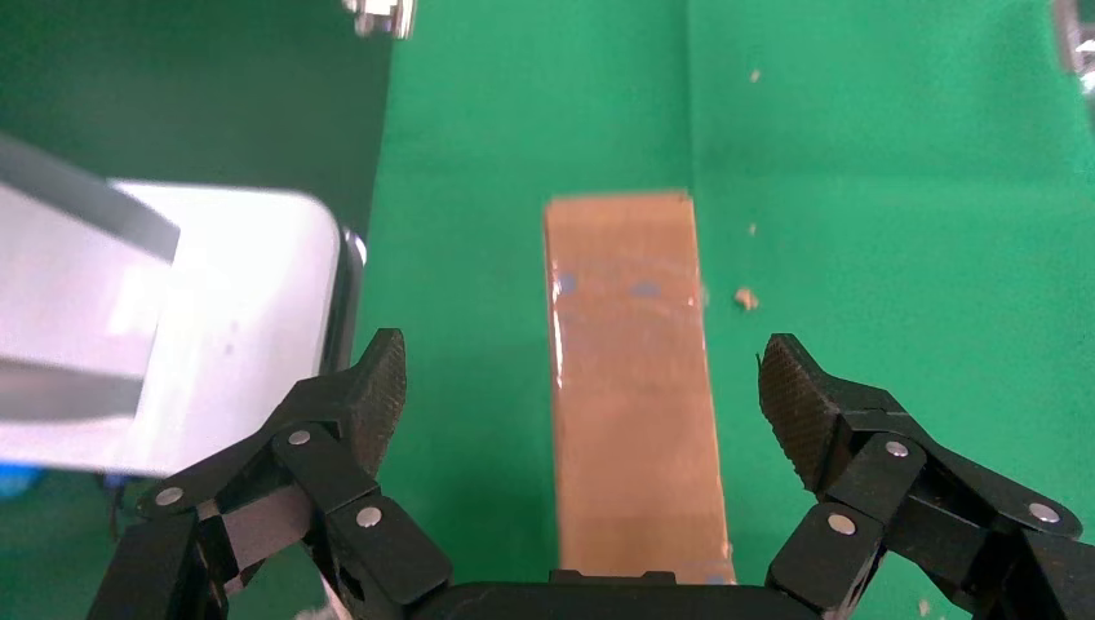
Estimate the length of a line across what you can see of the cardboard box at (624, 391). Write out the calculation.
Actual size ≈ 4.9 cm
Edge pixels: (553, 397), (709, 386)
Apparent size = √((709 - 553)² + (397 - 386)²) = 156 px
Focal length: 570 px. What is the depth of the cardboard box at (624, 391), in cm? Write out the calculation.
Depth = focal length × actual size / apparent size = 570 × 4.9 / 156 = 17.9 cm
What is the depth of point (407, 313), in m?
0.447
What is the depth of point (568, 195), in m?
0.455
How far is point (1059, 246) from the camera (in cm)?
40.9
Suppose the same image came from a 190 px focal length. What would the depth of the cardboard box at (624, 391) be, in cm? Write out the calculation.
Depth = focal length × actual size / apparent size = 190 × 4.9 / 156 = 6.0 cm
